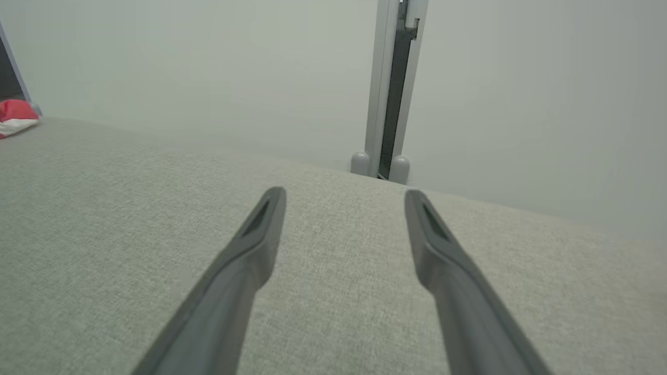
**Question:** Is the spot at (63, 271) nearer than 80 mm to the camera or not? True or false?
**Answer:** false

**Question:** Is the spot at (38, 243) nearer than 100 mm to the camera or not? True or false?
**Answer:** false

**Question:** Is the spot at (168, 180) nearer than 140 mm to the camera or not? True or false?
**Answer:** false

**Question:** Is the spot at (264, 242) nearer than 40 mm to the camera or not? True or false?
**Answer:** false

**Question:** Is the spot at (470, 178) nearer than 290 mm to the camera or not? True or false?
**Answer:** false

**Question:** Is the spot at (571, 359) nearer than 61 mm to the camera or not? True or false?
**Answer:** false

